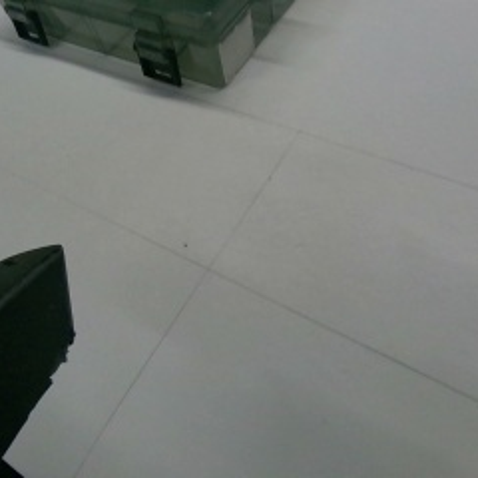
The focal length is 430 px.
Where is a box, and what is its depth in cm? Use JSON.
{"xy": [192, 38], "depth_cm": 23.1}
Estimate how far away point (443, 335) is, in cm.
17.4
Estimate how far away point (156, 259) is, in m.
0.21
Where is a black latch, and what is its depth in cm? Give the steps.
Location: (154, 46)
Endpoints: (148, 33), (166, 82)
Size in pixels = √((166 - 148)² + (82 - 33)²) = 52 px
Actual size ≈ 3.0 cm
Depth = focal length · actual size / size in pixels = 430 · 3.0 / 52 = 24.8 cm
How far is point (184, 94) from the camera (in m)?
0.27
